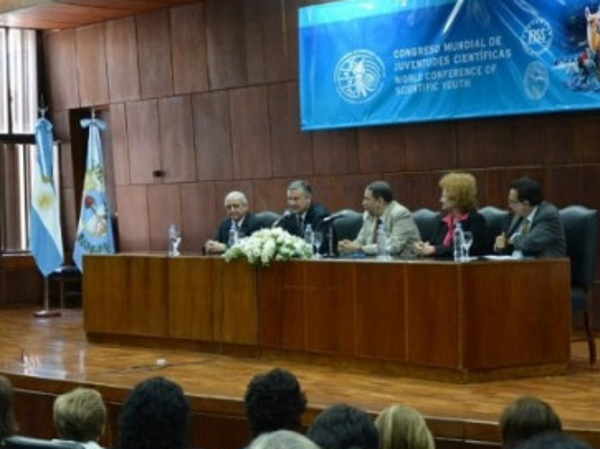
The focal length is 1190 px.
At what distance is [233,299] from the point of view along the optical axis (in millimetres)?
7272

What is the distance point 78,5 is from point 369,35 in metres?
2.89

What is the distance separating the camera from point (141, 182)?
36.3 feet

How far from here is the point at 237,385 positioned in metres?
6.00

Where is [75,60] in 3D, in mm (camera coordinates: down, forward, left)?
(-1617, 11604, 2208)

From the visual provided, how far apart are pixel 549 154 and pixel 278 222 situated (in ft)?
6.19

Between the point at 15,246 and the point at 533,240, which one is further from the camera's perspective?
the point at 15,246

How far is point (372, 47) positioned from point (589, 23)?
181 cm

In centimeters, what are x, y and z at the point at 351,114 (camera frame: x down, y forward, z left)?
(-85, 922, -39)

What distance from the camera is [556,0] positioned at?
7.89m

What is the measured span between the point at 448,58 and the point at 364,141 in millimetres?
1075

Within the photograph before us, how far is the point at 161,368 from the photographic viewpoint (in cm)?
684

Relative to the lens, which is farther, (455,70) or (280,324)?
(455,70)

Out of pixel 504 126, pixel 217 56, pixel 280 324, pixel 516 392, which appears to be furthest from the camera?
pixel 217 56

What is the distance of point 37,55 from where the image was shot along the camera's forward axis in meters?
11.9

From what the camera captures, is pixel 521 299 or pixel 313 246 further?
pixel 313 246

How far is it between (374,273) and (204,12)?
474 cm

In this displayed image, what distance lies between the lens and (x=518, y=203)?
6494 millimetres

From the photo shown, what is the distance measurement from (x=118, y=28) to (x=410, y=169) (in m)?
3.66

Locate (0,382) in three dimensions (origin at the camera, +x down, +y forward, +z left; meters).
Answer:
(0.54, 4.01, 1.02)

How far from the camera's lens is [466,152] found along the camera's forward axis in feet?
28.2

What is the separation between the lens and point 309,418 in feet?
17.3

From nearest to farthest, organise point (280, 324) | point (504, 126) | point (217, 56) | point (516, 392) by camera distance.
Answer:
1. point (516, 392)
2. point (280, 324)
3. point (504, 126)
4. point (217, 56)
